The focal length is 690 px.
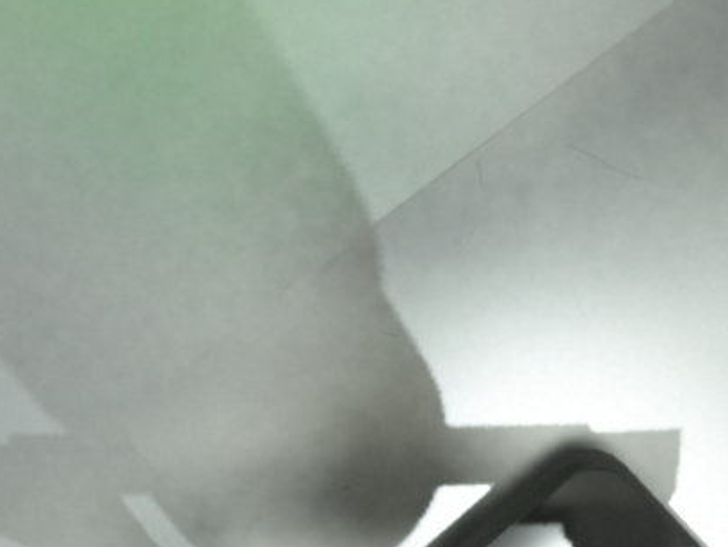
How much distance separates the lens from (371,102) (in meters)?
0.137

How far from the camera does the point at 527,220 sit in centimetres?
13.7

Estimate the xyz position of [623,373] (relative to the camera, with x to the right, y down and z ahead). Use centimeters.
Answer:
(5.4, 2.1, 14.0)

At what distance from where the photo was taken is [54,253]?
142 mm

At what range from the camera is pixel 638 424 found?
0.462ft

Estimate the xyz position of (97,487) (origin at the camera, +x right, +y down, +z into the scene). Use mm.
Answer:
(-56, 45, 147)

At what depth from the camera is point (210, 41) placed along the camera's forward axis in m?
0.137

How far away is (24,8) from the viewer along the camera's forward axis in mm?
137

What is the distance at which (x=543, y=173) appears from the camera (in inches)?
5.37

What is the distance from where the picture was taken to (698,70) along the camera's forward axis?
0.437 ft

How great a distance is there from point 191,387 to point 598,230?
8.9cm

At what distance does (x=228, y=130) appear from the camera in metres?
0.138

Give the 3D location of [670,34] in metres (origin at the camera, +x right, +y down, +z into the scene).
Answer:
(0.059, -0.045, 0.133)
